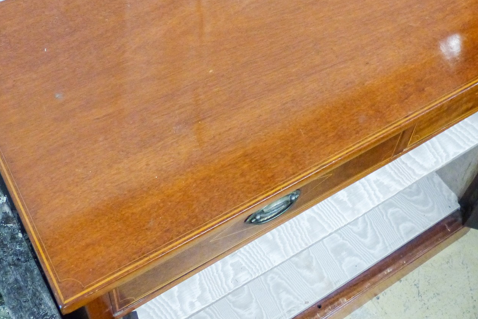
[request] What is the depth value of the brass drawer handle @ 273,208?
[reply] Its depth is about 1.22 m.
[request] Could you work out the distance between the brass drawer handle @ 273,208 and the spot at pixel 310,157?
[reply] roughly 0.11 m
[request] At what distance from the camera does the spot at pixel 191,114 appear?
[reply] It's roughly 1.19 m from the lens.
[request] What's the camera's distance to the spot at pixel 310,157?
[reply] It's 1.16 m away.
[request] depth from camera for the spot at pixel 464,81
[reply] The spot at pixel 464,81 sits about 1.27 m away.
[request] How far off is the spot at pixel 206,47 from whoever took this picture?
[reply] 1.28 m from the camera.
